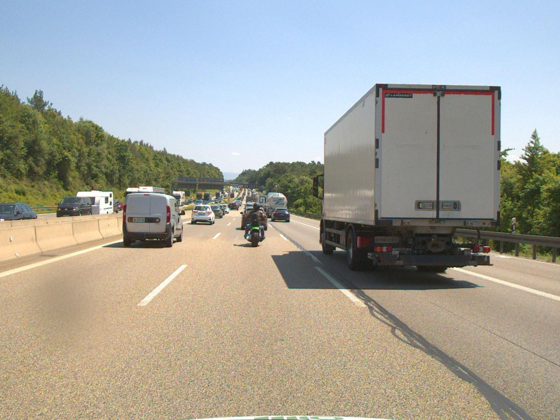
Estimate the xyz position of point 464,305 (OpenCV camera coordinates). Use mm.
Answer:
(2945, 1449, 9069)

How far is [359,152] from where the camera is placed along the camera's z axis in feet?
43.6

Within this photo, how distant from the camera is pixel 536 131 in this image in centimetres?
3976

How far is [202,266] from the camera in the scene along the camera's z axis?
14.2 metres

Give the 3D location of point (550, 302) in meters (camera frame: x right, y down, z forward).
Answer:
(4.47, 1.47, 9.47)

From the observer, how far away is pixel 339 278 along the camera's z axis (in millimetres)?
12466

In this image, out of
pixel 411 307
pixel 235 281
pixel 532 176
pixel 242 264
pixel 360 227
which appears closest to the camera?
pixel 411 307

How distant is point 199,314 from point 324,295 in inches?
106

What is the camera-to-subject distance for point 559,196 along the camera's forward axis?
85.5 feet

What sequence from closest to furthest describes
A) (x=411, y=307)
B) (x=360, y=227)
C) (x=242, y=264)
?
(x=411, y=307), (x=360, y=227), (x=242, y=264)

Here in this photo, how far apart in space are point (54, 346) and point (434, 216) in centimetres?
748

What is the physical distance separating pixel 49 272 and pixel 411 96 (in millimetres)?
8505

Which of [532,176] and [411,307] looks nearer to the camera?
[411,307]

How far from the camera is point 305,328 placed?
23.6ft

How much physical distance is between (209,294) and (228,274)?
9.68 feet

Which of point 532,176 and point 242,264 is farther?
point 532,176

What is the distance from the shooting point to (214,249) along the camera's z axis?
19.7 m

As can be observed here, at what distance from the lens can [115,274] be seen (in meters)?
12.2

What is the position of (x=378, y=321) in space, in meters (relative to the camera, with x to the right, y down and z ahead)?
(1.33, 1.44, 7.66)

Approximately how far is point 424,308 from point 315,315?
188cm

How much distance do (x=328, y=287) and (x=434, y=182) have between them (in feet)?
9.32

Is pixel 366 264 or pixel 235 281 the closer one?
pixel 235 281

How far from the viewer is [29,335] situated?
651 cm
